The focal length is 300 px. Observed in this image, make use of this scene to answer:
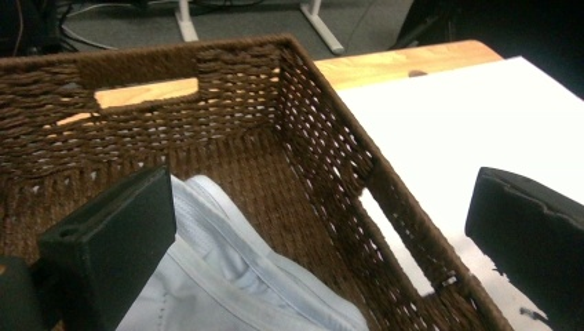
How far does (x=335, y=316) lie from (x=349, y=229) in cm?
7.4

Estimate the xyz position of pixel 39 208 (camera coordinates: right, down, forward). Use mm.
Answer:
(-215, 36, 252)

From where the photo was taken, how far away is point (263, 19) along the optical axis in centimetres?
168.6

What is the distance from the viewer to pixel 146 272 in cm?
7.5

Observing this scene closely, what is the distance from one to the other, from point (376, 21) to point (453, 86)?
1.621 meters

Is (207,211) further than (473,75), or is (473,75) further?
(473,75)

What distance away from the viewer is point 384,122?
1.329ft

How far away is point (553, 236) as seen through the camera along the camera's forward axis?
0.208 feet

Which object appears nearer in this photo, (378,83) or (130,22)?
(378,83)

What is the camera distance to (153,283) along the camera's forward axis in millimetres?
203

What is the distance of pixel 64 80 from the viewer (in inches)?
8.38

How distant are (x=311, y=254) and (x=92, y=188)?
0.208 m

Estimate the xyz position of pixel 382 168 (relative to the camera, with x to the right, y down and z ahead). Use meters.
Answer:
(0.059, 0.002, 0.196)

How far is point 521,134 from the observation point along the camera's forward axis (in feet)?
1.437

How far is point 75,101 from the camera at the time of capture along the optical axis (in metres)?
0.227

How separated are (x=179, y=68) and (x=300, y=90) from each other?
104 mm

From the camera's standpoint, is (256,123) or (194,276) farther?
(256,123)
